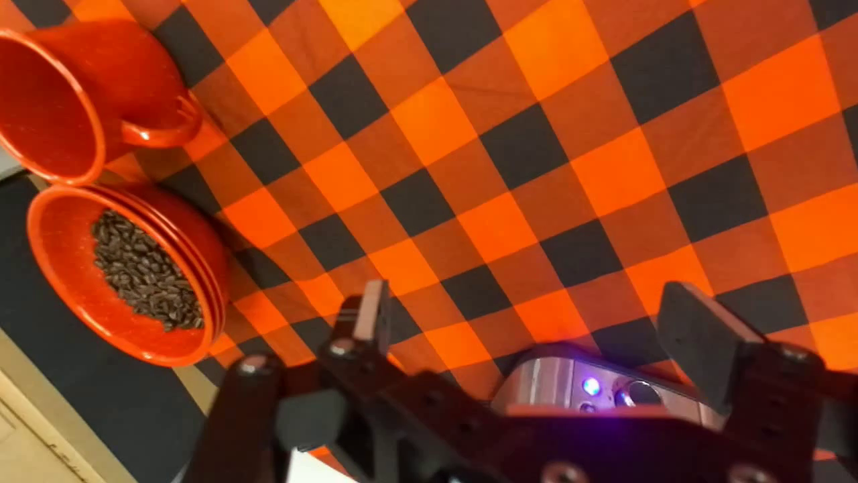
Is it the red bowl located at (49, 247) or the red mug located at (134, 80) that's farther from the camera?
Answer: the red bowl
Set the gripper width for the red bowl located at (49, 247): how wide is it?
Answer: approximately 15.9cm
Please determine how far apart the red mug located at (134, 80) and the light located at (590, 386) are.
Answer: approximately 34.1cm
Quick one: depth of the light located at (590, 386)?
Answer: approximately 31.6cm
